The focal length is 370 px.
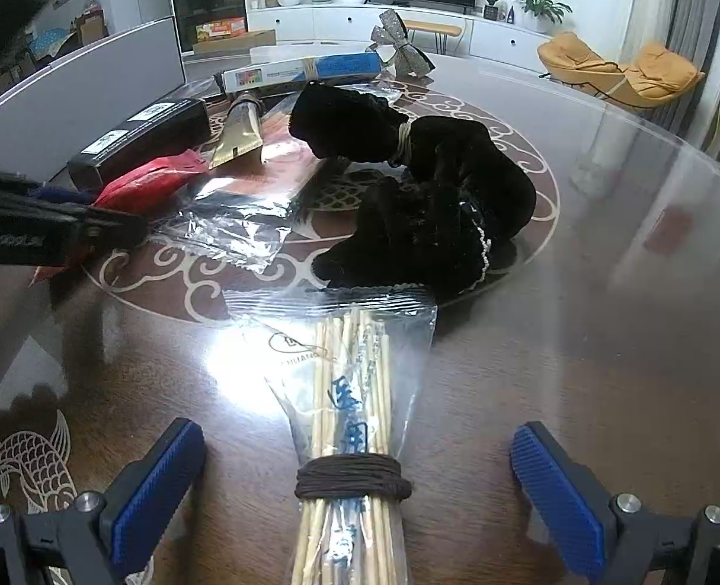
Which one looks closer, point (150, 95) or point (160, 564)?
point (160, 564)

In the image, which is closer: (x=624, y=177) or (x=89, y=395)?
(x=89, y=395)

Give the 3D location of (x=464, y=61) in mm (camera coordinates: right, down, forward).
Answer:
(155, -347, 451)

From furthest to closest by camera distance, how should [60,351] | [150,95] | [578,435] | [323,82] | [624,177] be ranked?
[150,95]
[323,82]
[624,177]
[60,351]
[578,435]

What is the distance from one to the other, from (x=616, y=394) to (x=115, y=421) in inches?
7.95

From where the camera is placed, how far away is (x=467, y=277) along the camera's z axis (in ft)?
0.44

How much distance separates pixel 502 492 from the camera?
0.324ft

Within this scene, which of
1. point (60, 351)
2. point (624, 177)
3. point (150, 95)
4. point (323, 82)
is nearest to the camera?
point (60, 351)

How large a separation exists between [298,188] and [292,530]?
0.16 meters

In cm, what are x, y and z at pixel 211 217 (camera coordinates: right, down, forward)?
(-8.1, -4.2, 18.6)

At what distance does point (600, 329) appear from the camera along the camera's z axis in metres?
0.14

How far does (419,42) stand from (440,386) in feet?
8.98

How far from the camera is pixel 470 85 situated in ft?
1.19

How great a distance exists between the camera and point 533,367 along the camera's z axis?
0.427 feet

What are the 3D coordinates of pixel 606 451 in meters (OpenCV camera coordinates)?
(0.093, 0.057, 0.105)

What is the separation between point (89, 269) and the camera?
0.551 ft

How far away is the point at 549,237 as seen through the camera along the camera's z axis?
0.18 meters

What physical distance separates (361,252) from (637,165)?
12.81 inches

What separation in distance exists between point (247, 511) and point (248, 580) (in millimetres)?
23

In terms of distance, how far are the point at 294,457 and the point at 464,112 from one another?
1.025 feet

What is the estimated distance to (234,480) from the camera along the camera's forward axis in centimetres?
10.2

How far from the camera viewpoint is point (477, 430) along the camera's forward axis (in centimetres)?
11.4
